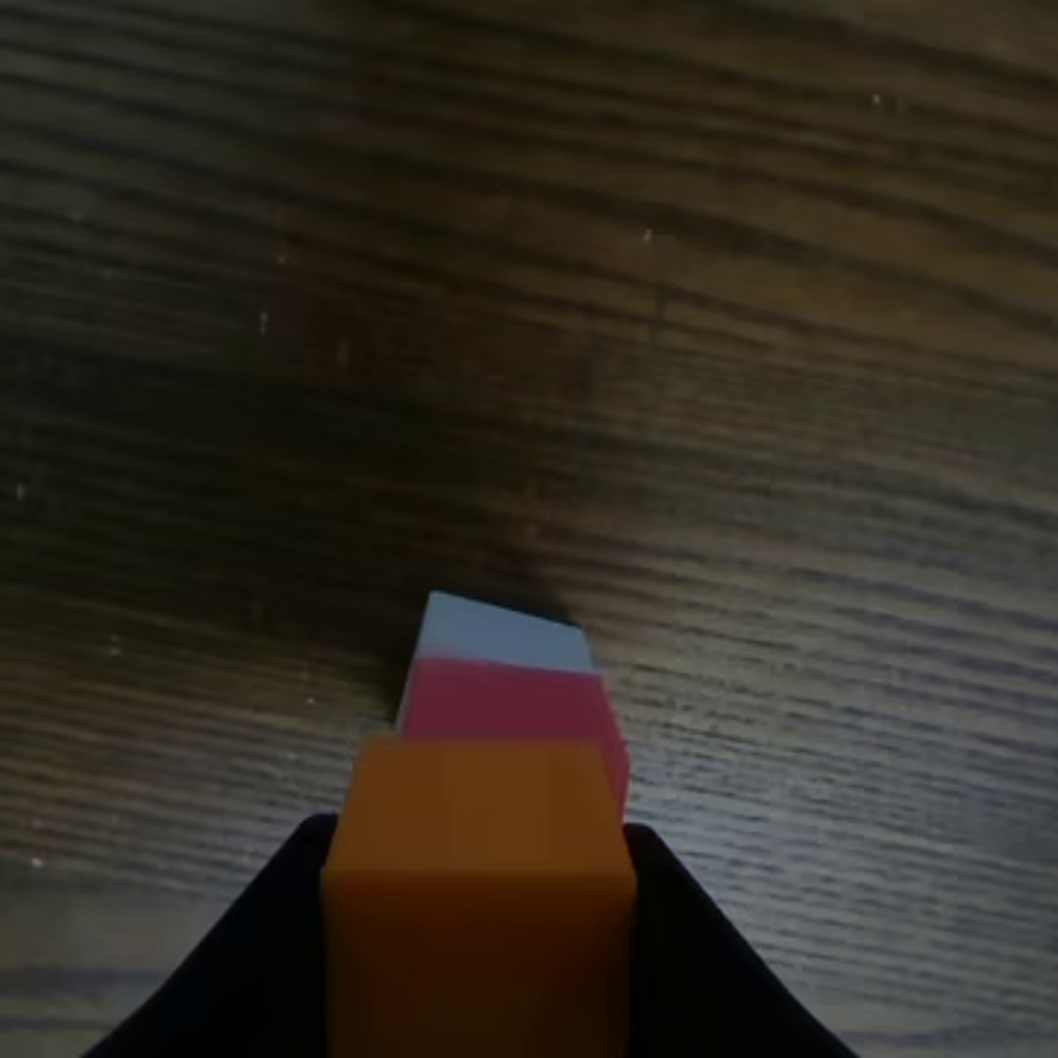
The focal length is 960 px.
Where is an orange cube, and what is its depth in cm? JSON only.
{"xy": [477, 868], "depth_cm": 8.0}
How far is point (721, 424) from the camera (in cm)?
15.0
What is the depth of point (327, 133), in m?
0.144
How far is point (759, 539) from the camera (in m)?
0.153
